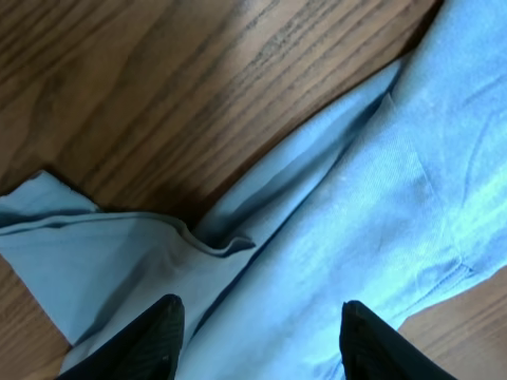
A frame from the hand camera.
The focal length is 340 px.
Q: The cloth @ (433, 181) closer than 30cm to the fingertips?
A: yes
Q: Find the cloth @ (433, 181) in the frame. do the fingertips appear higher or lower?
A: lower
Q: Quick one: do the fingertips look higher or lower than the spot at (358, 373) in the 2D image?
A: higher
